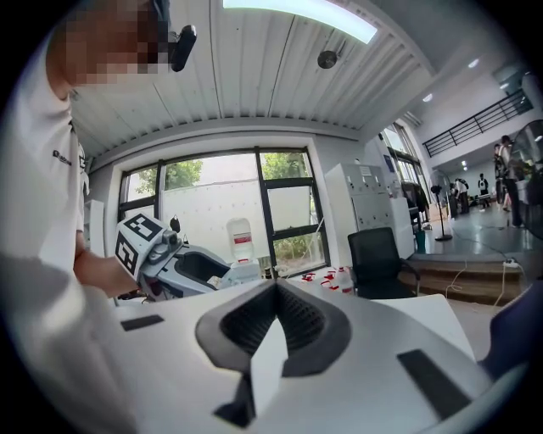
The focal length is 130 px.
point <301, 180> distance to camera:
2.137 metres
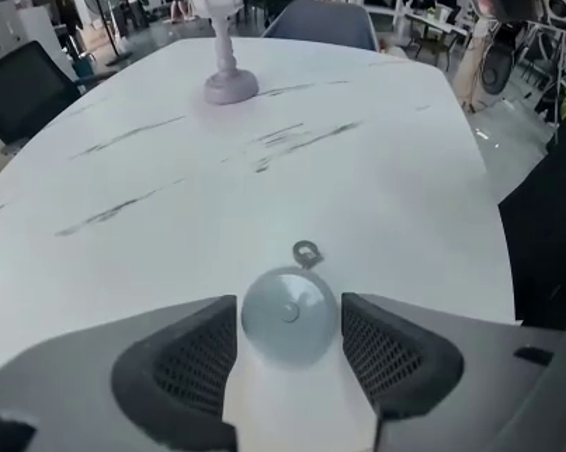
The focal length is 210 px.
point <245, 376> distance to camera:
0.106 metres
